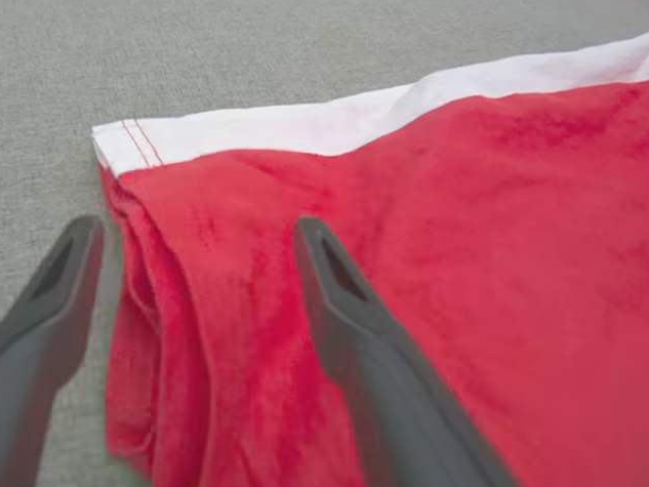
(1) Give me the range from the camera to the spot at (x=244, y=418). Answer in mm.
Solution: roughly 127 mm
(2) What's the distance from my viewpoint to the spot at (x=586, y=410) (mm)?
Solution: roughly 154 mm
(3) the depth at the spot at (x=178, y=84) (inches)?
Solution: roughly 8.8 in
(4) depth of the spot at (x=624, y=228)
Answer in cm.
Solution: roughly 20.0 cm
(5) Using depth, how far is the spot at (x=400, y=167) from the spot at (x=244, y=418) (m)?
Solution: roughly 0.102 m
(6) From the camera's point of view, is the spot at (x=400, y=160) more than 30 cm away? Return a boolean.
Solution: false
